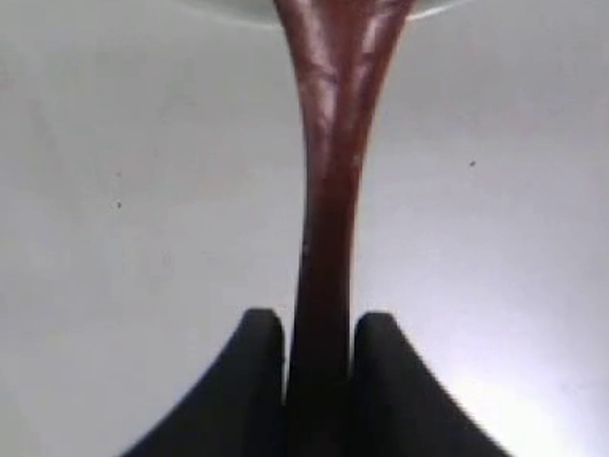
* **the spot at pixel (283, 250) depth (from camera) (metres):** 0.271
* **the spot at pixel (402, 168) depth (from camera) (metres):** 0.247
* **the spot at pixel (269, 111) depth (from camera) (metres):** 0.227
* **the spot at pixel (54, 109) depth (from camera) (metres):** 0.223
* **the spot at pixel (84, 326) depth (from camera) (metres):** 0.298
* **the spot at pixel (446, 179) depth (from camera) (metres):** 0.251
